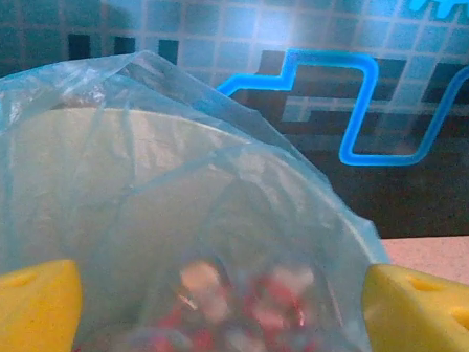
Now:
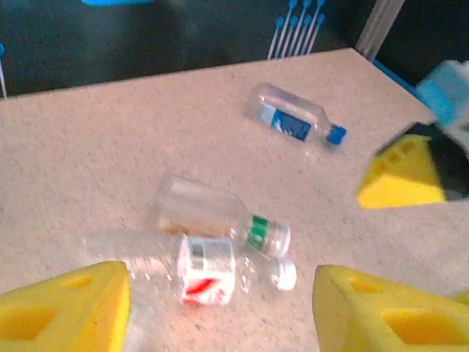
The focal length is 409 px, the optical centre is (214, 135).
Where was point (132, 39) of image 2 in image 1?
[377, 200]
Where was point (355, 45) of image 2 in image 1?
out of view
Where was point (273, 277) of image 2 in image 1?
out of view
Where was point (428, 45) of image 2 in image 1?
out of view
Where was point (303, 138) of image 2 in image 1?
out of view
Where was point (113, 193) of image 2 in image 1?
out of view
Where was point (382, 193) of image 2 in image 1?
out of view
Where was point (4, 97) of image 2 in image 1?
hidden
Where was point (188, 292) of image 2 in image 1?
out of view
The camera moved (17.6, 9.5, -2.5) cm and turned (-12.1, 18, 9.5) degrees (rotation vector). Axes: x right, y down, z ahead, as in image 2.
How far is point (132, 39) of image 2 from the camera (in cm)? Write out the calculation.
Match in image 1: (377, 200)
Lens distortion: small
Corrected for the turn = (377, 200) rotated by (12.1, -18, -9.5) degrees = (241, 96)
Disparity in x = 241 - 132 = 109 px
Pixels from centre = 241 - 214 = 27 px
Depth = (focal length * move right - pixels from centre * move ahead) / disparity = (409 * 17.6 - 27 * (-2.5)) / 109 = (7198.4 - (-67.5)) / 109 = 7265.9 / 109 = 66.7 cm
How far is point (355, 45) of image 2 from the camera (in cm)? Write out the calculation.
Match in image 1: out of view, so can't triangulate
Depth by eye: about 96.8 cm
